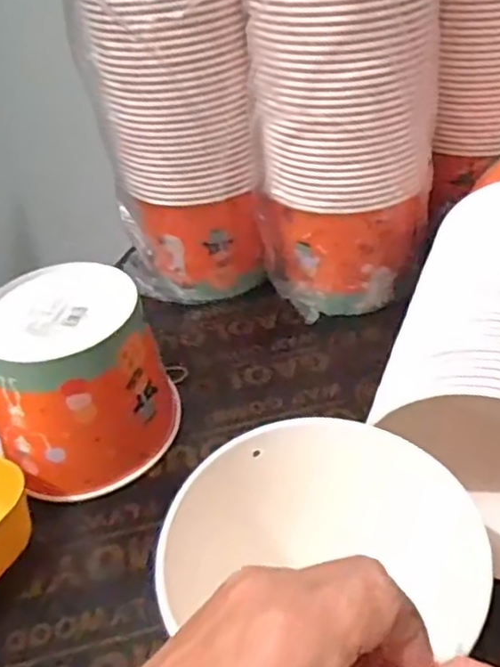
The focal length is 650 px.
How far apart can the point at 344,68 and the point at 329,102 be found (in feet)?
0.108

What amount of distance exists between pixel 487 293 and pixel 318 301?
0.850 feet

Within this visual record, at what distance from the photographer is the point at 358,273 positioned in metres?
0.669

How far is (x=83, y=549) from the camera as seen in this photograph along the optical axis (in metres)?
0.509

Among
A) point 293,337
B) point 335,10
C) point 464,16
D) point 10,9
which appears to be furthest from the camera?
point 10,9

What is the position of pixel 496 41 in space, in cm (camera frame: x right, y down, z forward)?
(24.1, -28.5, 60.9)

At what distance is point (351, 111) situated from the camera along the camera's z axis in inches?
22.67

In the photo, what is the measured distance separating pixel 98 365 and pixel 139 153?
0.812 feet

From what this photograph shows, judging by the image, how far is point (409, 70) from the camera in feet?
1.813

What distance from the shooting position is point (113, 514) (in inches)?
21.06

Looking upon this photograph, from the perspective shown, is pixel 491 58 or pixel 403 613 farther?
pixel 491 58

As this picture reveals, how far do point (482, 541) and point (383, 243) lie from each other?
0.378 meters

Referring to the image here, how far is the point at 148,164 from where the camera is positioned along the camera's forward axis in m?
0.651

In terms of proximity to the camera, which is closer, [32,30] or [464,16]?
[464,16]

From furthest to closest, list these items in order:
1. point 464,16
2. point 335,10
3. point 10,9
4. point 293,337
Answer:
1. point 10,9
2. point 293,337
3. point 464,16
4. point 335,10

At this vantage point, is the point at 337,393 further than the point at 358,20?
Yes

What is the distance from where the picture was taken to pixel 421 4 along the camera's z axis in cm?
52.8

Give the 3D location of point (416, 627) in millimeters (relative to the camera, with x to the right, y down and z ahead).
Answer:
(62, 108, 251)

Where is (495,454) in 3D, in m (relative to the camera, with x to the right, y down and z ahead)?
(0.166, 0.081, 0.447)

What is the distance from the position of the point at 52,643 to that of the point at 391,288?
1.448 feet

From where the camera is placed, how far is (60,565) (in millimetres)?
500

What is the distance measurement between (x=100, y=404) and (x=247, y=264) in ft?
0.968

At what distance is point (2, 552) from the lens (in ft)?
1.603
